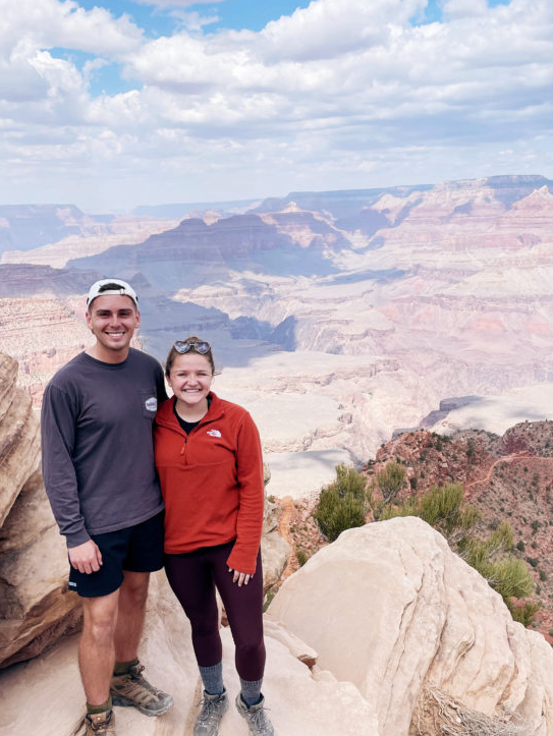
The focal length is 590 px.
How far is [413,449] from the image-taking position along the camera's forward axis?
97.7 feet

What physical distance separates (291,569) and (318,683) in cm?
1149

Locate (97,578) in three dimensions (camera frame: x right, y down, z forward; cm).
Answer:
(-119, 141, 379)

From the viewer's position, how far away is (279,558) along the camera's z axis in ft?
36.5

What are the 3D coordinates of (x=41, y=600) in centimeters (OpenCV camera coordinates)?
(-191, 190, 462)

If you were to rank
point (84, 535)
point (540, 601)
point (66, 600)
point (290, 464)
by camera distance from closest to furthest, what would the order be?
1. point (84, 535)
2. point (66, 600)
3. point (540, 601)
4. point (290, 464)

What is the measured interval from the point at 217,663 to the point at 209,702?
1.38ft

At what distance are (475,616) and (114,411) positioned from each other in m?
6.54

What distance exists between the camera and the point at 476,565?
13.7 m

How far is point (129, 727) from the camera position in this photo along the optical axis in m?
4.30

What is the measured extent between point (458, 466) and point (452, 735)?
78.9 feet

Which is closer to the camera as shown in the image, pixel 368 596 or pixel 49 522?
pixel 49 522

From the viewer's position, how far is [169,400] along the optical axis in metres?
4.17

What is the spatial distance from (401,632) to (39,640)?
417 centimetres

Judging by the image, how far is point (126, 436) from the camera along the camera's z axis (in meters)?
3.81

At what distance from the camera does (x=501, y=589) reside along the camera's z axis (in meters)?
13.0

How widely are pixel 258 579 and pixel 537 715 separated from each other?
5.51 meters

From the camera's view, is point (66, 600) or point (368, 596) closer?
point (66, 600)

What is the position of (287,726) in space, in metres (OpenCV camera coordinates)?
(0.09, 2.97, 4.72)

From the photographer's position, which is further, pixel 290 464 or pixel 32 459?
pixel 290 464

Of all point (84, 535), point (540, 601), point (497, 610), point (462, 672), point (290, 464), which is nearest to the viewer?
point (84, 535)

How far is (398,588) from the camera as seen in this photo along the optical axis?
24.7 ft

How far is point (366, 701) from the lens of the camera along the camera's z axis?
5119mm
